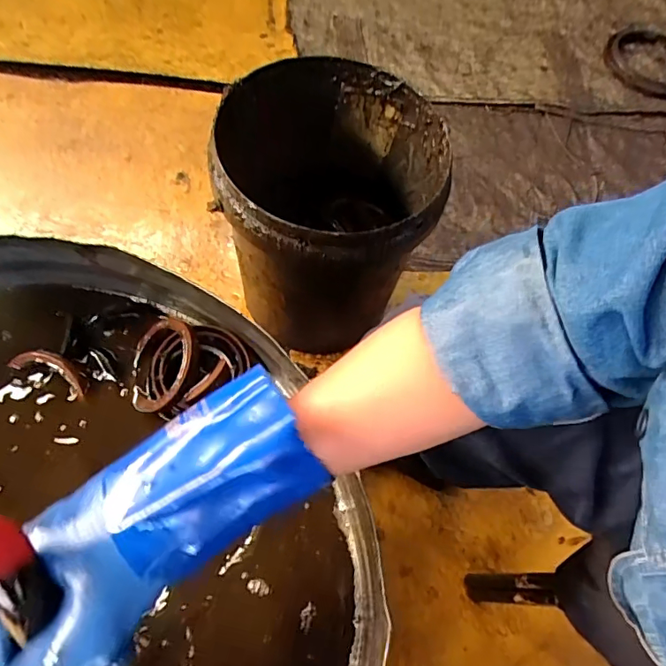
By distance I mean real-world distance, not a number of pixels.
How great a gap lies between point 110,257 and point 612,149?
38.25 inches

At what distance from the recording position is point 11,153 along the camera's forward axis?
984 millimetres

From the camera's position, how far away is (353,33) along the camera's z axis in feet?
3.204

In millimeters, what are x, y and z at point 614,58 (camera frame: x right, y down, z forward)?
(607, -591, 1070)

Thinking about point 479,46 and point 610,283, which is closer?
point 610,283

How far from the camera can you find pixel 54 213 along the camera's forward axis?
90.6 centimetres

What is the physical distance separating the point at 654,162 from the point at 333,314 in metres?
0.791

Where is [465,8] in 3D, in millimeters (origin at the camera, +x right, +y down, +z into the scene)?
(255, -621, 959)

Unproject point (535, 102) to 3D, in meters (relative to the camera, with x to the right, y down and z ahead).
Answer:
(0.397, -0.450, 0.975)

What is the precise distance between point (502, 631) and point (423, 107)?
68.9cm

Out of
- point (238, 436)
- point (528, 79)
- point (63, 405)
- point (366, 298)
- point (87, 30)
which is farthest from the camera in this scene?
point (87, 30)

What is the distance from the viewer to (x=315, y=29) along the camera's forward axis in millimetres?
1022

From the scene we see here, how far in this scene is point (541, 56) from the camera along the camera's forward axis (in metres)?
0.987

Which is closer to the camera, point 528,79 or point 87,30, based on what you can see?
point 528,79

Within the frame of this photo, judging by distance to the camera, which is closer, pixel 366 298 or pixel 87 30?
pixel 366 298

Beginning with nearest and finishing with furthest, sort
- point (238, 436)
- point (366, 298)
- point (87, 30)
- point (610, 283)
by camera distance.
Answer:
point (610, 283), point (238, 436), point (366, 298), point (87, 30)

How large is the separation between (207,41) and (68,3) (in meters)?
0.400

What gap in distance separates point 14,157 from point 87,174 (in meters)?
0.164

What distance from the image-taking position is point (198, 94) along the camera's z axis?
98.7 cm

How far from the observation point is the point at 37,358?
463 mm

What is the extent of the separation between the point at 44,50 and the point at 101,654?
1241 mm

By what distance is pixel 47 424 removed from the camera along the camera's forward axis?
0.446 metres

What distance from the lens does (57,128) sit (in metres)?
1.008
